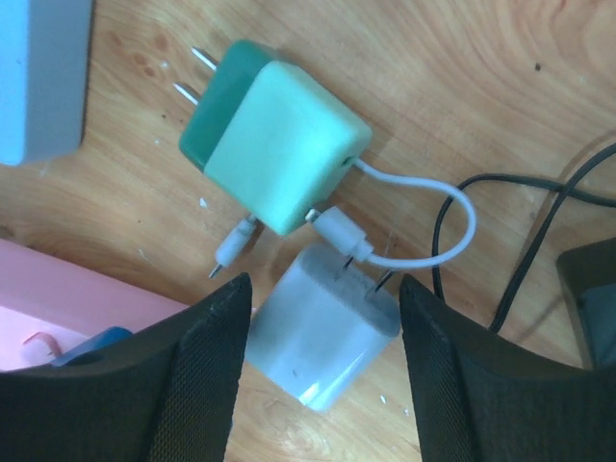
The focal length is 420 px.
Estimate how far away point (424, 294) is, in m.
0.120
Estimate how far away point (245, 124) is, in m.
0.116
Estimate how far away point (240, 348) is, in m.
0.129
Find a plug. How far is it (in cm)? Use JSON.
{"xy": [273, 140], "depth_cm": 11.5}
